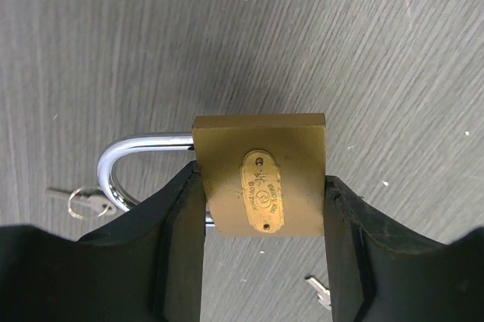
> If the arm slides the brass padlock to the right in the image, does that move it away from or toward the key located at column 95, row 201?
Away from
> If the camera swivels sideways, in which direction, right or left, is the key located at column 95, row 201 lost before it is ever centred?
Right
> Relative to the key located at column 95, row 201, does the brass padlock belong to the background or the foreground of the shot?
The foreground
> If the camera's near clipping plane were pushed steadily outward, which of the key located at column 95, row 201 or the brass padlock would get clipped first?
The brass padlock
